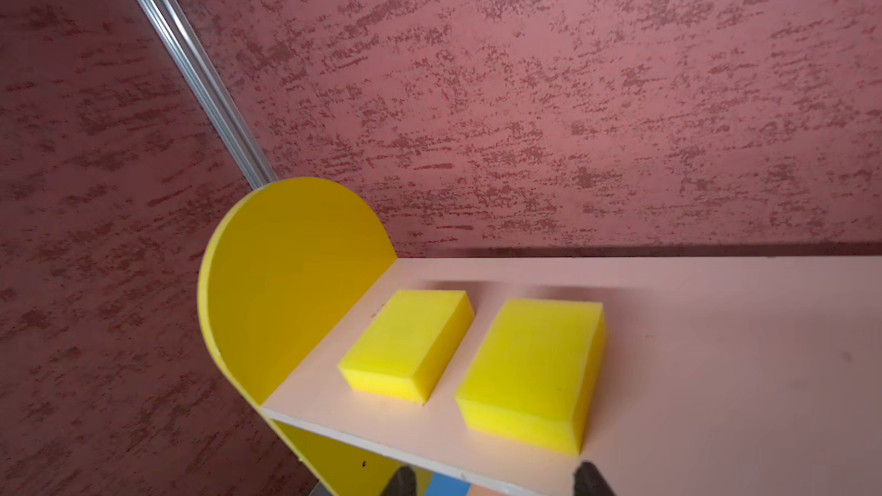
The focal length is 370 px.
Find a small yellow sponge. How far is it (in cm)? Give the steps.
Position in the image: (394, 364)
Edge pixels: (376, 393), (435, 290)
Apparent size = sqrt((435 - 376)^2 + (393 - 290)^2) = 119 px
Physical size: about 8.9 cm
Depth = focal length * physical size / apparent size = 370 * 8.9 / 119 = 27.7 cm
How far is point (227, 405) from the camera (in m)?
0.63
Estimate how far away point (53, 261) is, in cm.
45.3
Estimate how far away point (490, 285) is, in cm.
34.6
